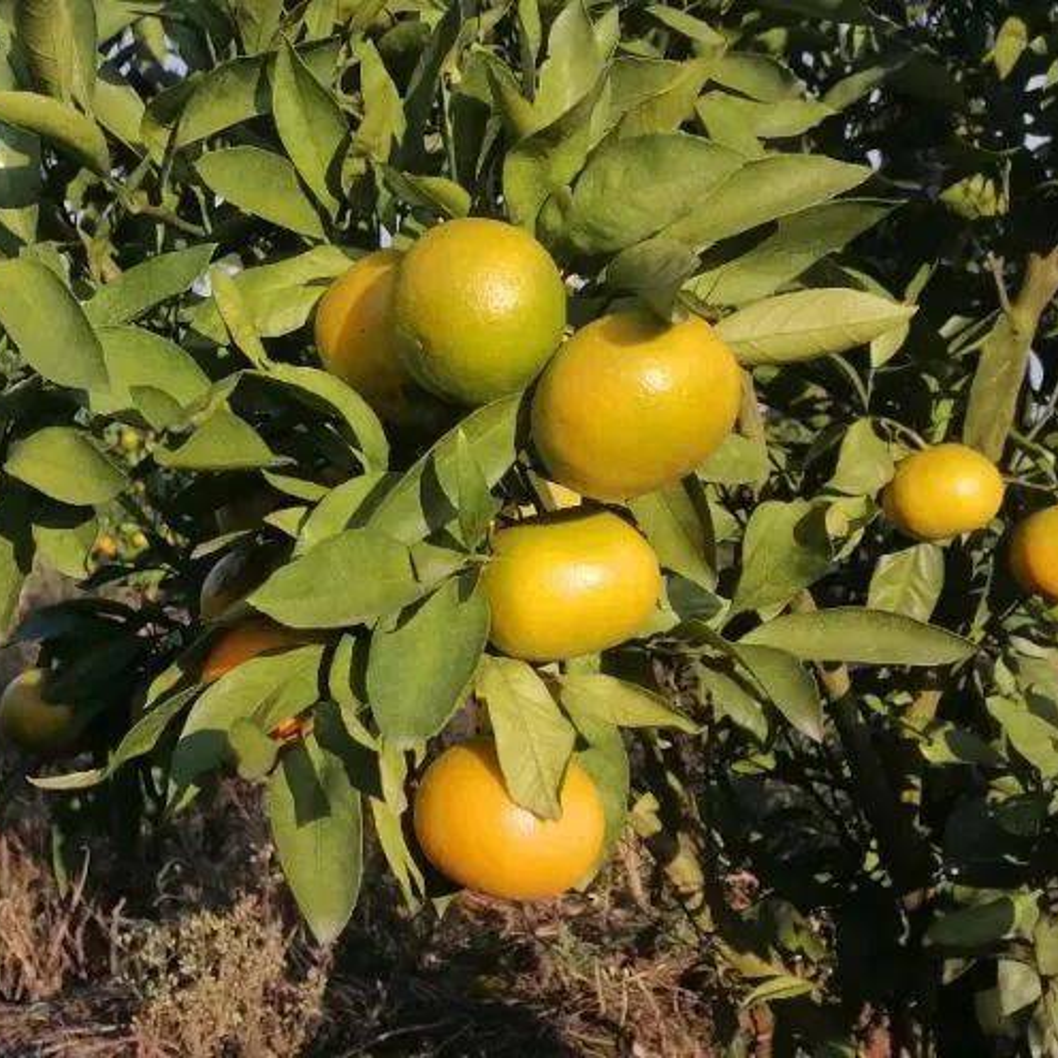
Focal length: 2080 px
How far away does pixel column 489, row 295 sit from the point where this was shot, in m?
0.605 meters
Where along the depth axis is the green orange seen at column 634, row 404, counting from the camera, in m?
0.606 meters
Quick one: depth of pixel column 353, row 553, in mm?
619 millimeters
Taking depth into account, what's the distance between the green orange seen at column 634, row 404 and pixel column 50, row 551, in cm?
23.7 centimeters
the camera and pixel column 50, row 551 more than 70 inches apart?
no
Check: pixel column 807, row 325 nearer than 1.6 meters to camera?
yes
